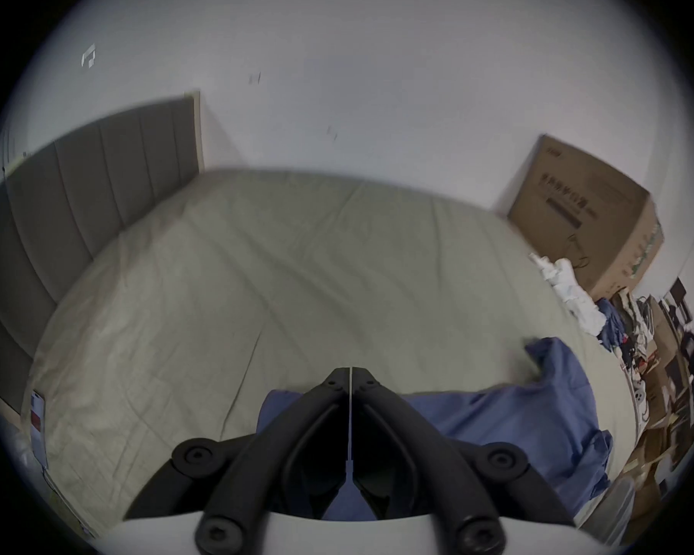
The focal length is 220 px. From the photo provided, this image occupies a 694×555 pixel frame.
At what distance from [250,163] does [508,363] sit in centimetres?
107.4

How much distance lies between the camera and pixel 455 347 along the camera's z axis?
1.000ft

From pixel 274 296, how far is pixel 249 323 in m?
0.061

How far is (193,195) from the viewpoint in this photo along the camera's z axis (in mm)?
577

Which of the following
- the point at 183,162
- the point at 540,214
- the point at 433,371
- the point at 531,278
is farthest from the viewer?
the point at 540,214

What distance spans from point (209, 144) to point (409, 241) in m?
0.934

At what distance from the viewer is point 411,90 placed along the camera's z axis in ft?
1.927

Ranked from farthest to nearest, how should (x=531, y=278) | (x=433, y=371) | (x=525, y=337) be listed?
(x=531, y=278) → (x=525, y=337) → (x=433, y=371)

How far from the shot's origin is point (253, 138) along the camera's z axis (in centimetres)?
72.8

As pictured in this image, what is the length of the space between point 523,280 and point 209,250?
0.784m

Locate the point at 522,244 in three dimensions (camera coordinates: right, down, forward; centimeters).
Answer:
(69.2, -13.0, 67.3)

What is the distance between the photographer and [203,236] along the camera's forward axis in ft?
1.369

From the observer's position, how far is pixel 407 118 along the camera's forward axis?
0.668m

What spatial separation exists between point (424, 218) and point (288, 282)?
0.473 meters

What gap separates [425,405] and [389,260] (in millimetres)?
286

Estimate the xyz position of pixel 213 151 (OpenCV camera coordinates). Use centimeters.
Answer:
(-59.4, -55.7, 74.4)

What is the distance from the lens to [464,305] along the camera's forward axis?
377mm

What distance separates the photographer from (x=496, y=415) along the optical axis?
218 mm

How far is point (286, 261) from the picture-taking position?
39.4 cm

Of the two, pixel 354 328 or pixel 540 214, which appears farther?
pixel 540 214

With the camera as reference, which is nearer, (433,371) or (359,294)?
(433,371)

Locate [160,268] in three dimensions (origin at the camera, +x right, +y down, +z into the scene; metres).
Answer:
(-0.370, -0.017, 0.329)

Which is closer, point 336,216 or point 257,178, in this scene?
point 336,216
